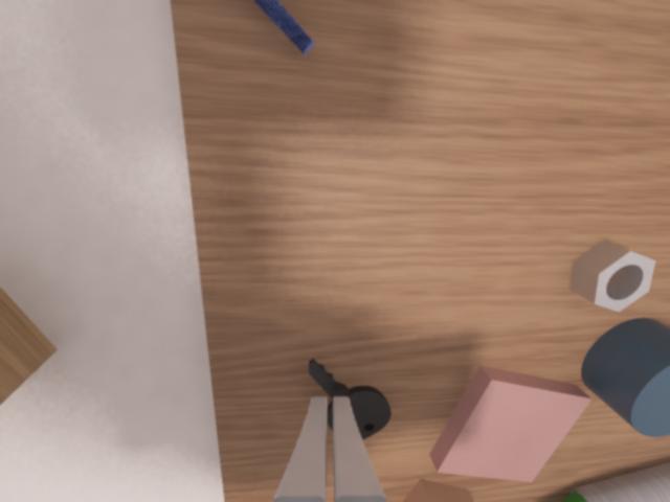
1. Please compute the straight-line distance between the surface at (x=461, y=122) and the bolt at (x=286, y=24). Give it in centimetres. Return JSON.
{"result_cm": 5.1}
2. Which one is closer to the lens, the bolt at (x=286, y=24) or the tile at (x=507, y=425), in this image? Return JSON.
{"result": "bolt"}
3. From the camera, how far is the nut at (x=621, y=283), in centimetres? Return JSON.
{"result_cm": 11.0}
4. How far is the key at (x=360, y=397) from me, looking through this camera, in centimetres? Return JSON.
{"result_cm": 11.5}
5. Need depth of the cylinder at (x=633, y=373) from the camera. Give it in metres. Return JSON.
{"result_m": 0.111}
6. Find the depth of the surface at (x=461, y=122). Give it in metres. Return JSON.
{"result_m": 0.089}
